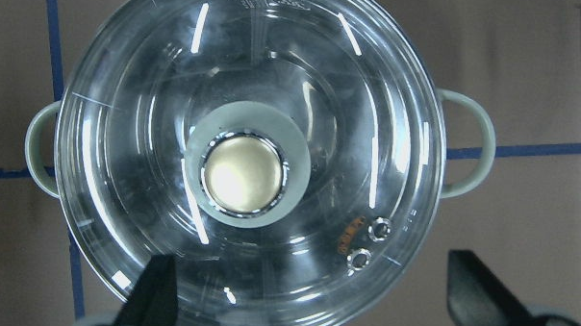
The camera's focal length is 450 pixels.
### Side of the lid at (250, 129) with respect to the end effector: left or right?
left

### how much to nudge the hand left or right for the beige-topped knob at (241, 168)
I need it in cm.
2.8 cm left

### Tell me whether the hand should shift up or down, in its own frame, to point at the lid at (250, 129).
up

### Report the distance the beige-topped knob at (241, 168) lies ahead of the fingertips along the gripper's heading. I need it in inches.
~2.4 in

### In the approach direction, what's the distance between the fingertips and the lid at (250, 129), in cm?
~7.0 cm

